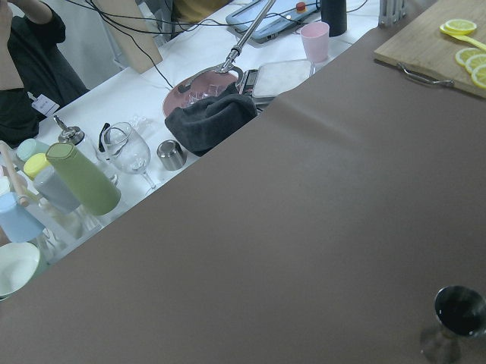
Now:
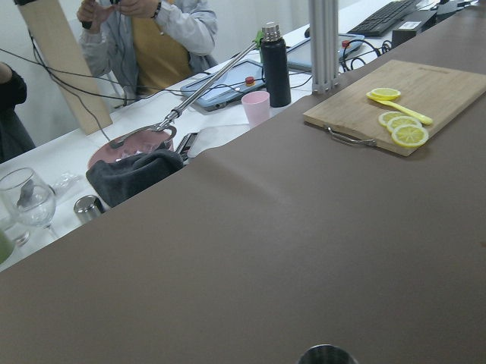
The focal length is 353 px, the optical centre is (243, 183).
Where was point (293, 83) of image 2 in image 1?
[348, 8]
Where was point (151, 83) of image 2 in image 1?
[186, 9]
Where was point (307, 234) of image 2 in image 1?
[394, 178]
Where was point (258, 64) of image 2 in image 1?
out of view
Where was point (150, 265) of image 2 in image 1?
[254, 208]
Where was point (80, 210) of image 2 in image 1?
[162, 155]
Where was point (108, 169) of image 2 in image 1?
[184, 115]
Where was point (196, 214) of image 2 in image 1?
[284, 161]
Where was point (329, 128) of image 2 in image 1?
[404, 67]
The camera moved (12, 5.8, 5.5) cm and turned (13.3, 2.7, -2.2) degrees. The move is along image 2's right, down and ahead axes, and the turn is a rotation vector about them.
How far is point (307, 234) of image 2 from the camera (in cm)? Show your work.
Same point in image 1: (394, 178)
Lens distortion: small
Corrected for the turn = (394, 178) rotated by (-13.3, -2.7, 2.2) degrees = (377, 266)
Disparity in x = 377 - 307 = 70 px
Pixels from centre = 377 - 243 = 134 px
Depth = (focal length * move right - pixels from centre * move ahead) / disparity = (353 * 12 - 134 * 5.5) / 70 = (4236 - 737) / 70 = 3499 / 70 = 50.0 cm
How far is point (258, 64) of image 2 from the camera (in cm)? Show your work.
Same point in image 1: out of view, so can't triangulate
Depth ≈ 126.6 cm
